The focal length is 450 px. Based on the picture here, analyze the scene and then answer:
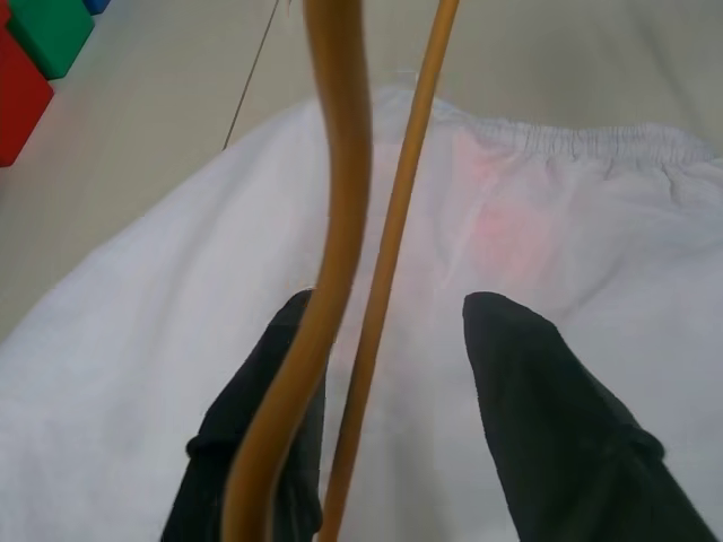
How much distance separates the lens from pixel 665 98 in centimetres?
28.2

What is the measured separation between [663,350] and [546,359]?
158 mm

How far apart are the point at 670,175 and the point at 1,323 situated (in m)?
0.389

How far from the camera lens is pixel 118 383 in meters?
0.206

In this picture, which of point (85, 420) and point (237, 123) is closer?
point (85, 420)

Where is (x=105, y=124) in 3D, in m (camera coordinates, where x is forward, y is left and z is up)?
(0.355, 0.206, 0.119)

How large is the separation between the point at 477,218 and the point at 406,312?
0.212ft

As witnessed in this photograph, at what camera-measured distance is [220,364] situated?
20.4 cm

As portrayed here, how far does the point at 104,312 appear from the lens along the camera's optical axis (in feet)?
0.736

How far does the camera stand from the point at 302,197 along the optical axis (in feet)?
0.786

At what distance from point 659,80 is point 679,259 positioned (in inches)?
5.92

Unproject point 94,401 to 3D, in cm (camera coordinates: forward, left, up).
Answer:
(20.2, 12.3, -5.9)

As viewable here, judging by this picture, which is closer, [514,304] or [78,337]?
[514,304]

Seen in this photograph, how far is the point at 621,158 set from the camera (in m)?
0.245

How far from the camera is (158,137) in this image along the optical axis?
0.336m

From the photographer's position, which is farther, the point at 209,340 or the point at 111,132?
the point at 111,132

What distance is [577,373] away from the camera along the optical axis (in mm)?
69

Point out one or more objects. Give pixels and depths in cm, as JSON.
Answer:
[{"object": "shorts", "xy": [564, 227], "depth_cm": 22.4}]
